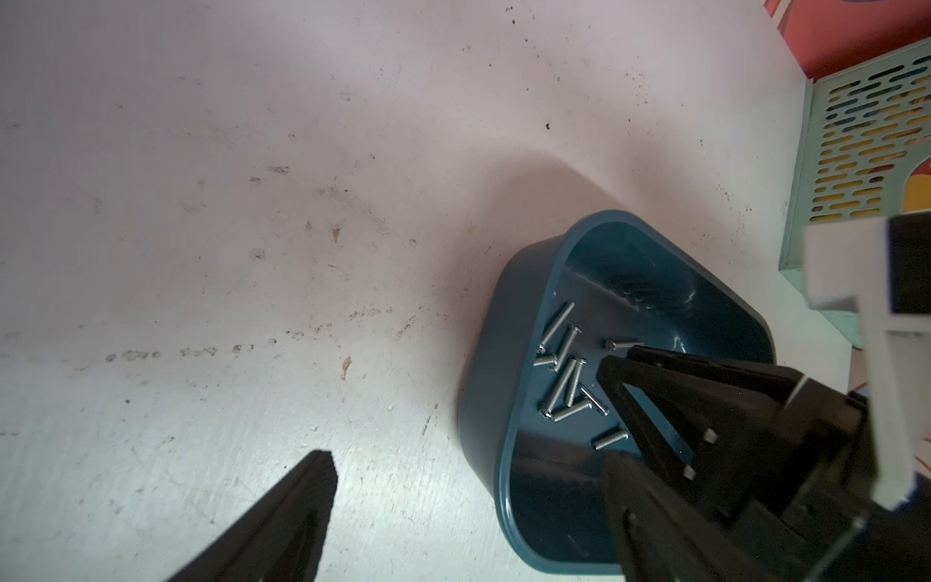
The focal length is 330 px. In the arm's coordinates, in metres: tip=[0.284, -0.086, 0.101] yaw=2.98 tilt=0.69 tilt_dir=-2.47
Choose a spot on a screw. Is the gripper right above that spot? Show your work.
Screw: at (548, 407)
Where the gripper would land: (384, 390)
Offset right in the image ≈ 0.110 m
Offset up in the image ≈ -0.025 m
Image right, in the arm's axes = (cos(yaw), sin(yaw)) = (cos(2.98), sin(2.98)) = (-0.987, 0.161)
Image up, in the arm's axes = (-sin(yaw), cos(yaw)) = (-0.161, -0.987)
Move = offset right × image right + offset up × image up = 0.110 × (-0.987, 0.161) + (-0.025) × (-0.161, -0.987) = (-0.105, 0.042) m
Goal = tip + move = (0.284, -0.086) + (-0.105, 0.042) = (0.179, -0.044) m
Distance to move = √((-0.105)² + 0.042²) = 0.113 m
Lined up (within 0.02 m)? 0.113 ≥ 0.02, so no
